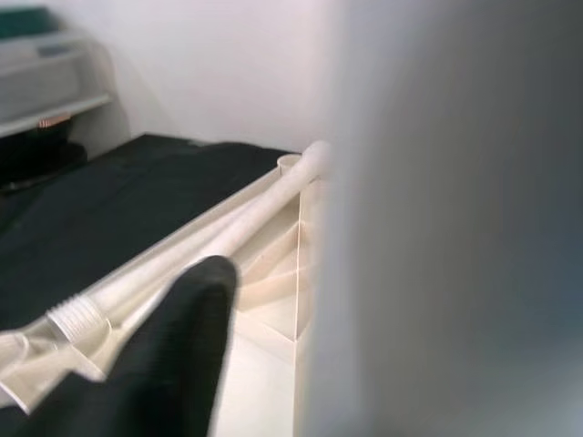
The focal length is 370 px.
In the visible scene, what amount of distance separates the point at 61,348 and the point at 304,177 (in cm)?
34.5

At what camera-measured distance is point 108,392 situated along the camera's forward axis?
2.56 inches

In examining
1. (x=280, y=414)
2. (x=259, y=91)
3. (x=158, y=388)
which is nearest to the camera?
(x=158, y=388)

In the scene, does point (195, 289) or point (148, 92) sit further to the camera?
point (148, 92)

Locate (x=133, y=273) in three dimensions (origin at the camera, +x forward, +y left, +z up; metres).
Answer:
(0.389, 0.163, -0.053)

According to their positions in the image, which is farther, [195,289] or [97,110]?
[97,110]

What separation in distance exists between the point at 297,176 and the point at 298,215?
61mm

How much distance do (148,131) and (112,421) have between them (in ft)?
2.996

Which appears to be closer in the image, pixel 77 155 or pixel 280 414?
pixel 280 414

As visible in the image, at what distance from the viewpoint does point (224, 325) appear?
3.45 inches

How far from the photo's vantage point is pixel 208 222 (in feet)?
1.505

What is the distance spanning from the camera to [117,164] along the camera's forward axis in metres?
0.732

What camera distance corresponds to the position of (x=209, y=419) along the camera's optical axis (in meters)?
0.075

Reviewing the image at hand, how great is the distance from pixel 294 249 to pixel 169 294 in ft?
1.161

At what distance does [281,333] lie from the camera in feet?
1.093

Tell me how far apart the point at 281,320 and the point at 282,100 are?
0.513m

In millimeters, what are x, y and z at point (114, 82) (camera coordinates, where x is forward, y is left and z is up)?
(846, 398, 317)

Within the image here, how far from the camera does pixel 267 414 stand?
0.275 metres

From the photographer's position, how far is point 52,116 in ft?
2.399

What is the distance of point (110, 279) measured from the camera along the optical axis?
37.6cm

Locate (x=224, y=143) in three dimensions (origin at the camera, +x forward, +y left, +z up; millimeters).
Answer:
(782, 137, 164)

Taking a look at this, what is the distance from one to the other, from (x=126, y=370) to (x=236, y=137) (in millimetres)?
783

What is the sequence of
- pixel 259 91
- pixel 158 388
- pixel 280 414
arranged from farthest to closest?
pixel 259 91
pixel 280 414
pixel 158 388
